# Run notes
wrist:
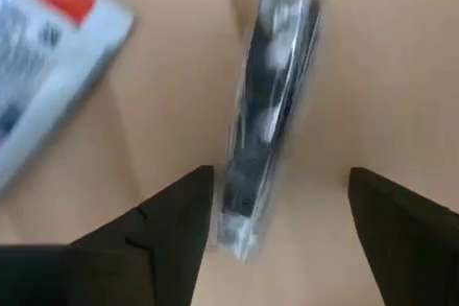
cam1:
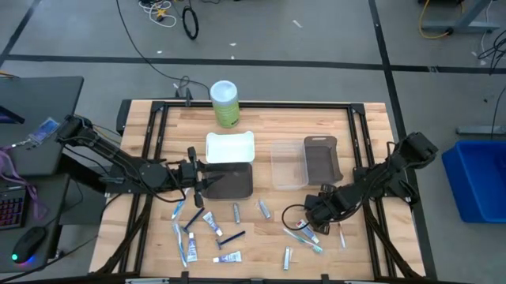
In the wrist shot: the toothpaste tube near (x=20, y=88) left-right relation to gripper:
Left.
